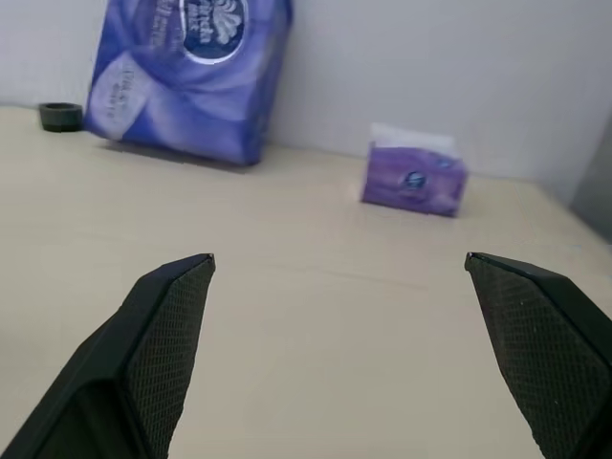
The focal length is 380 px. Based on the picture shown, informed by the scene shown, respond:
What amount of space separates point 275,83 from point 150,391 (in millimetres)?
555

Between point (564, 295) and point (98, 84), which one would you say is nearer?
point (564, 295)

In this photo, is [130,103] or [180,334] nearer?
[180,334]

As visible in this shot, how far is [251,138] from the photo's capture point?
50.3 cm

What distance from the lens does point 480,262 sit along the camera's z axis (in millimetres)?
98

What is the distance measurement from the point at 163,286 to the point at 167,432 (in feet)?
0.092

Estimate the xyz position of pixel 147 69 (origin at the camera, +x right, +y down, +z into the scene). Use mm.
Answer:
(-208, -216, 502)

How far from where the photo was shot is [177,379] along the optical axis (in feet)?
0.251

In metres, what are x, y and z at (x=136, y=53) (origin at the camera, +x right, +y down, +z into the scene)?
(-0.225, -0.239, 0.504)

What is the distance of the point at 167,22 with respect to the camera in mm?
503

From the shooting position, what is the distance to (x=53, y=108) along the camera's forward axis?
1.894 feet

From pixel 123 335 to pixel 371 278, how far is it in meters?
0.252

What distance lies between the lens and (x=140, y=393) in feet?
0.203

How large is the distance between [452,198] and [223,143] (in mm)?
297

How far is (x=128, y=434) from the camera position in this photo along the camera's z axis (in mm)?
61

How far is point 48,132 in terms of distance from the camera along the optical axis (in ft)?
1.879

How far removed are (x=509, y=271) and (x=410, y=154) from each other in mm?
406

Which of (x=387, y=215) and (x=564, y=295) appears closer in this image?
(x=564, y=295)

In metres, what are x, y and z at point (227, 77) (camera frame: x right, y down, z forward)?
(-0.100, -0.201, 0.495)

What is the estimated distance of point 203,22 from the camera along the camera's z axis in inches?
19.71

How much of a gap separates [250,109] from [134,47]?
18.3 centimetres
